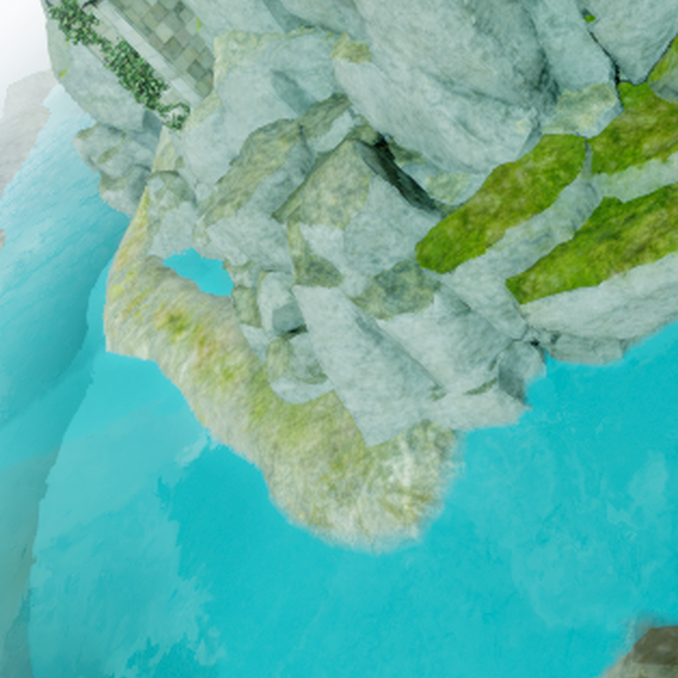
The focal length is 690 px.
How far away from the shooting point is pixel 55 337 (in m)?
38.2

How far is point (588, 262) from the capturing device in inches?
418

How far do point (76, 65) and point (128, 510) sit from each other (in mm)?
20281

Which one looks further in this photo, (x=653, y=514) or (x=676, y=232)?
(x=653, y=514)

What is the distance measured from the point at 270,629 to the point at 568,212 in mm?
9778

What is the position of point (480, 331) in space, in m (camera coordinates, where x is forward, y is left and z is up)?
(12.24, -2.54, 0.20)

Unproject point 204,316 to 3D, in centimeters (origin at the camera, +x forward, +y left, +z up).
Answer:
(2226, 423, 86)

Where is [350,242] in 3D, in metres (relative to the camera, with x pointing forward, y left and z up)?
(11.99, -0.23, 1.74)

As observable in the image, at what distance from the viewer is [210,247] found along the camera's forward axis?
80.6 ft

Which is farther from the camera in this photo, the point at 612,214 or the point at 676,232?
the point at 612,214

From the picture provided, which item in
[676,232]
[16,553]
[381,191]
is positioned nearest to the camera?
[676,232]

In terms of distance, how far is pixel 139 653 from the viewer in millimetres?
18898

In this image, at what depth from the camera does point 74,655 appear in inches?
882

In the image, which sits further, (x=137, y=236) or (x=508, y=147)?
(x=137, y=236)

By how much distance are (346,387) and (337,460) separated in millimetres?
1996

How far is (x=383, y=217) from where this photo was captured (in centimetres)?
1179

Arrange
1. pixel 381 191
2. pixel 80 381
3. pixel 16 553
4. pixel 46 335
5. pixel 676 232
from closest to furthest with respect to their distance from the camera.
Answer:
pixel 676 232
pixel 381 191
pixel 16 553
pixel 80 381
pixel 46 335

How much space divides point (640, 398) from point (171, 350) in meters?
14.7

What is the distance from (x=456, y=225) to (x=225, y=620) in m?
9.72

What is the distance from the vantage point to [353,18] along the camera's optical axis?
12160 millimetres

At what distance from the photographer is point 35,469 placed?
3210 centimetres

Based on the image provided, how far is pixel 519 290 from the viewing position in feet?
37.0

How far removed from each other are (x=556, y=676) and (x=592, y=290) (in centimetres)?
561
